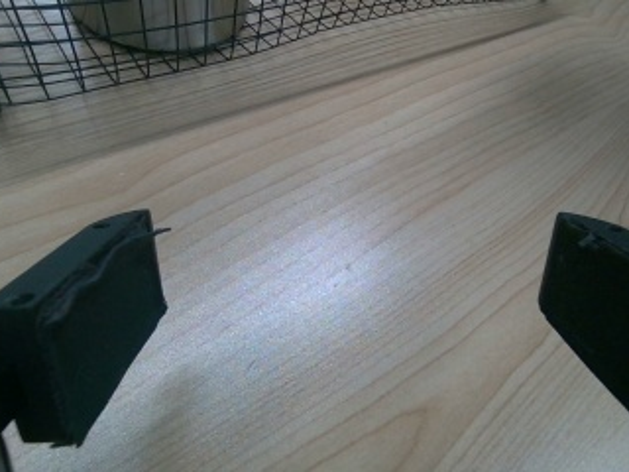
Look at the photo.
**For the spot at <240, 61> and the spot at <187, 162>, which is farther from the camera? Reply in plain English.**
I think the spot at <240, 61>.

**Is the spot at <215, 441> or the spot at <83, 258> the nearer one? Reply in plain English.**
It's the spot at <83, 258>.

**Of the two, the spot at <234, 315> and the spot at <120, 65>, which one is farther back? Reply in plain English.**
The farther one is the spot at <120, 65>.

